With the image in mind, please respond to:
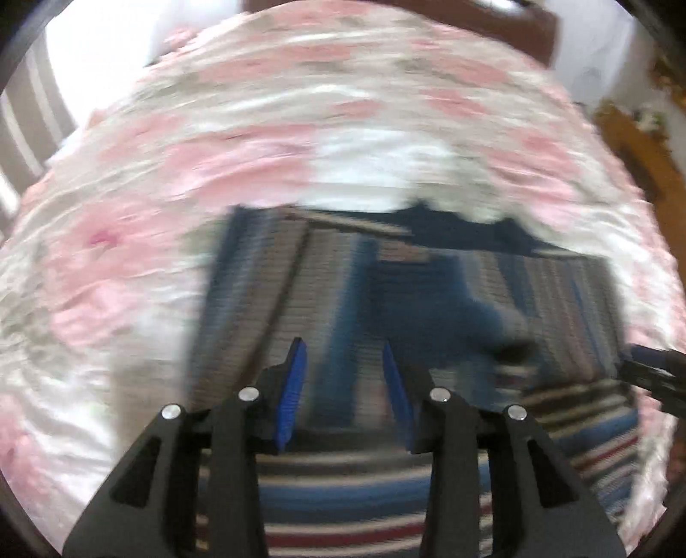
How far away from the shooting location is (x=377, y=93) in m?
0.38

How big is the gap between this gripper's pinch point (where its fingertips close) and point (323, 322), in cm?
5.5

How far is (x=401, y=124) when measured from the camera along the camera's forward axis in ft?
1.11

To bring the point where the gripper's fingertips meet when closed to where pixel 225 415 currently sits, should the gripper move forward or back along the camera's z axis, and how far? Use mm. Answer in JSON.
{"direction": "back", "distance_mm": 65}

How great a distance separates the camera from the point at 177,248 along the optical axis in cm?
19.8

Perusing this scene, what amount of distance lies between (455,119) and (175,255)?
0.48 meters

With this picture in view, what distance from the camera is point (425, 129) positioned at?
1.108 feet

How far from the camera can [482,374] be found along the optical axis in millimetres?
173

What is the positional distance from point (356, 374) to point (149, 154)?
369 millimetres

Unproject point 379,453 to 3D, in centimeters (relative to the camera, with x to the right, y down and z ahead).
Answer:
(2.3, 11.0, 14.1)

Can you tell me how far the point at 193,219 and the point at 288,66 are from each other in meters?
0.44

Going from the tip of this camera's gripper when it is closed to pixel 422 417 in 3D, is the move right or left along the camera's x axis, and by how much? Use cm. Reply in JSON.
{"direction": "right", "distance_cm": 2.4}

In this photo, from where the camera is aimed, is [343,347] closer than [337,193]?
Yes

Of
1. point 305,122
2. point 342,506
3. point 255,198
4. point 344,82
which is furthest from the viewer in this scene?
point 344,82

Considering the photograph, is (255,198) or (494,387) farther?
(255,198)

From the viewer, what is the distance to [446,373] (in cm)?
17.1

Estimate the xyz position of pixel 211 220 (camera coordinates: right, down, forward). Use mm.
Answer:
(-124, -57, 218)

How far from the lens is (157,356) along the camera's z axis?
155mm

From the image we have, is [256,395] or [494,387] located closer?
[256,395]

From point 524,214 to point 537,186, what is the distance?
0.300 feet

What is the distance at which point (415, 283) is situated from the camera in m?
0.20

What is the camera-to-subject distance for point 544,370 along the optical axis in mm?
182

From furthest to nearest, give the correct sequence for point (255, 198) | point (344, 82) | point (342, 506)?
point (344, 82) → point (255, 198) → point (342, 506)

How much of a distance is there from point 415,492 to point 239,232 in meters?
0.24

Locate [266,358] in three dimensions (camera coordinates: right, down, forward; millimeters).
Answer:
(-51, 50, 162)

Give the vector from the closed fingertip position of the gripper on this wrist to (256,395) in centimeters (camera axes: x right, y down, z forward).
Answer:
(-2.8, 0.2, -5.5)

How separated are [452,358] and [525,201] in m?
0.27
